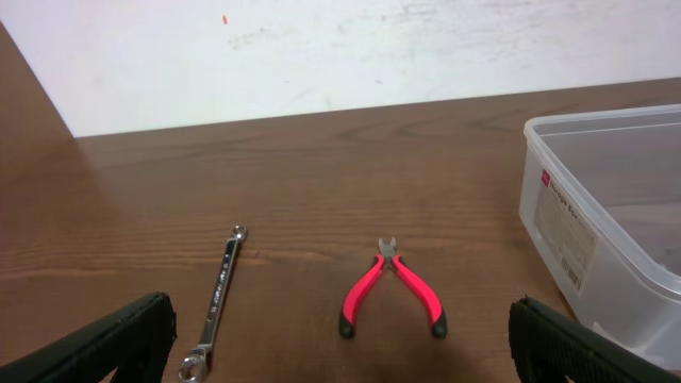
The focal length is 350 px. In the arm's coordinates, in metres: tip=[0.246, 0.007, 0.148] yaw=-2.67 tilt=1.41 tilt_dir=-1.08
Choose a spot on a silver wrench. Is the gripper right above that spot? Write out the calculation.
Silver wrench: pixel (218, 298)
Going straight down, the gripper lands: below the picture
Offset right in the picture ≈ -0.126 m
Offset up in the picture ≈ 0.133 m
Picture right, in the arm's axes = (cos(yaw), sin(yaw)) = (cos(-2.67), sin(-2.67)) = (-0.891, -0.454)
Picture up, in the arm's axes = (-sin(yaw), cos(yaw)) = (0.454, -0.891)
Move = offset right · picture right + offset up · picture up = -0.126 · (-0.891, -0.454) + 0.133 · (0.454, -0.891) = (0.173, -0.061) m
Goal = tip + move = (0.246, 0.007) + (0.173, -0.061) = (0.419, -0.054) m
Distance to move = √(0.173² + (-0.061)²) = 0.183 m
Lined up (within 0.02 m)? 0.183 ≥ 0.02, so no
